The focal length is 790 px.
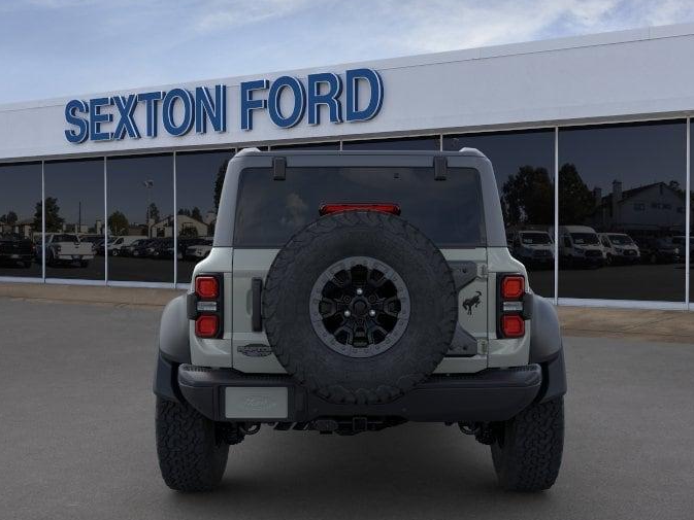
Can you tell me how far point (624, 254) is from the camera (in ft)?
48.9

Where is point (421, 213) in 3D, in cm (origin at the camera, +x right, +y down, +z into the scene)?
(40, -25, 423)

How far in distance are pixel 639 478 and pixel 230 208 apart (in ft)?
9.19

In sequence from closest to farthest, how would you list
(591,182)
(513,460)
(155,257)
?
(513,460) < (591,182) < (155,257)

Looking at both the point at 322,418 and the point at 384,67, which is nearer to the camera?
the point at 322,418

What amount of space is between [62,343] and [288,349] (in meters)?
7.52

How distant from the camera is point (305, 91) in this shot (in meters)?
17.1

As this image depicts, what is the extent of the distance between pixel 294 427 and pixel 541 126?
1246 cm

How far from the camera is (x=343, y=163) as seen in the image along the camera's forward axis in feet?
14.1

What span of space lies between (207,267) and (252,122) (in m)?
14.5

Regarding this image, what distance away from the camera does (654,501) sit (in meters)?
4.16

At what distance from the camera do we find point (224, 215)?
4.11 metres

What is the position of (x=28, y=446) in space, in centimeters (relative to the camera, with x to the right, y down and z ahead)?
(-213, 125, 532)

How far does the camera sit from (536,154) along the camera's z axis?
51.0ft

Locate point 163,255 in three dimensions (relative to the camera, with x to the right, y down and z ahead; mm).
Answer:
(-4648, -106, 20048)

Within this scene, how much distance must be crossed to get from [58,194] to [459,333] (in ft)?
66.4

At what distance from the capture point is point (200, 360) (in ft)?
12.9

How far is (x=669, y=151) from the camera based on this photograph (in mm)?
14360

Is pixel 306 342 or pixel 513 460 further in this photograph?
pixel 513 460

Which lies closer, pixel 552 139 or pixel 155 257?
pixel 552 139

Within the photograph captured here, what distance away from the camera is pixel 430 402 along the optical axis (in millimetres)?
3721

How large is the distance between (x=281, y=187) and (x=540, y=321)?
1.56 metres

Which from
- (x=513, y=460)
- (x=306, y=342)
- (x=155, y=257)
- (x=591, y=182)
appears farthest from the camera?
(x=155, y=257)
